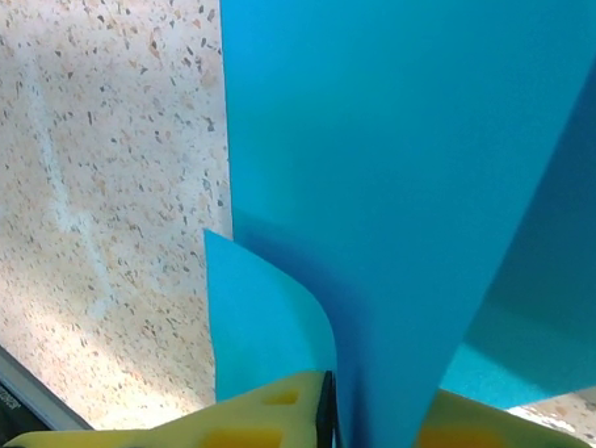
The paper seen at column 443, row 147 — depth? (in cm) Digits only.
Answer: 8.6
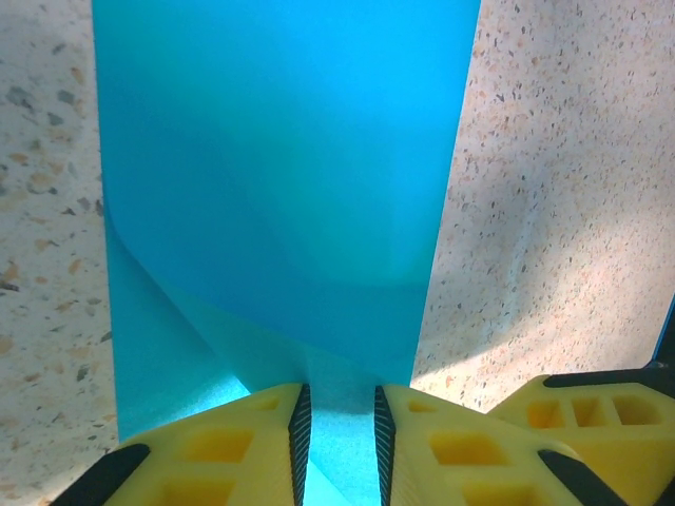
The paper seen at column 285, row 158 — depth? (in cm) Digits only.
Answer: 9.4
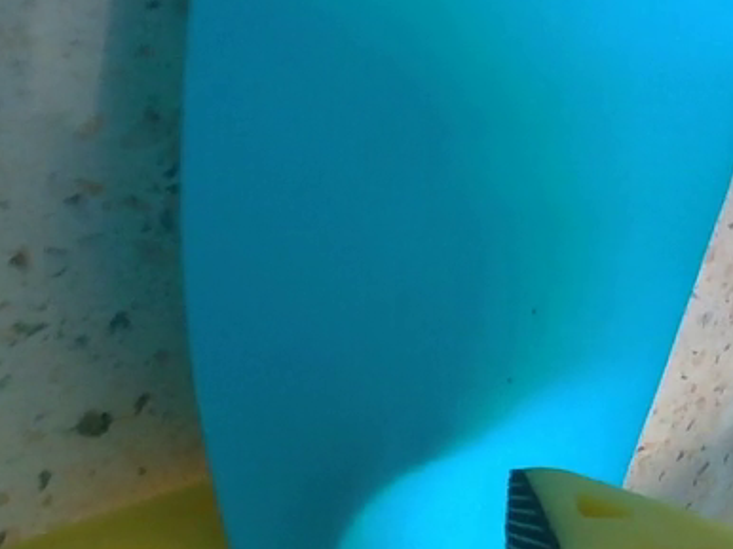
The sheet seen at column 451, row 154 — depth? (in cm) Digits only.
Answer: 9.4
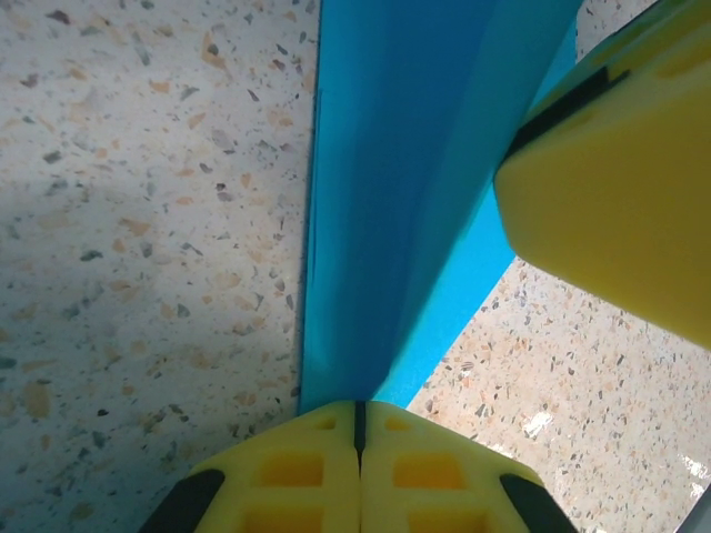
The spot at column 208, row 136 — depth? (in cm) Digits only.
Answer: 7.9
